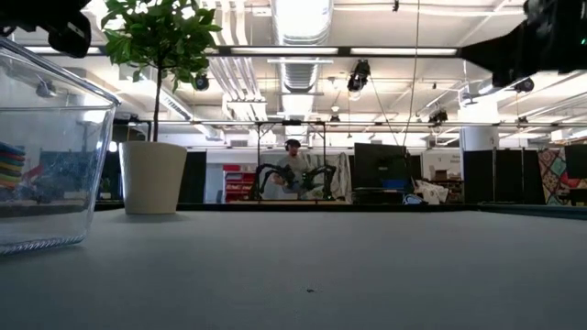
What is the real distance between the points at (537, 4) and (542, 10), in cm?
1.2
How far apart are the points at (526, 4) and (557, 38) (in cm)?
14.2
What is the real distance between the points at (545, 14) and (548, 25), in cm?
4.8
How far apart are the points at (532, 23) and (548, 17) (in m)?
0.05
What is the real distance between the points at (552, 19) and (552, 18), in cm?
0.1
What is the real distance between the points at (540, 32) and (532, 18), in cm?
7.6
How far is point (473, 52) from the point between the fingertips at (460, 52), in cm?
1.8
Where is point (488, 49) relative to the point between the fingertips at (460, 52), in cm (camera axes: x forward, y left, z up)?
-2.2, -2.6, -0.3
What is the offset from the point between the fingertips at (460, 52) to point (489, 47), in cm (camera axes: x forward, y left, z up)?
-2.3, -2.6, -0.1
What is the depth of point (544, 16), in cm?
40.2
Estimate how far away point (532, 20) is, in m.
0.43
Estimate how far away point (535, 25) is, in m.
0.42
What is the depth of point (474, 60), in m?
0.43
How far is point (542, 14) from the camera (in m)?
0.40
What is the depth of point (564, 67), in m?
0.40
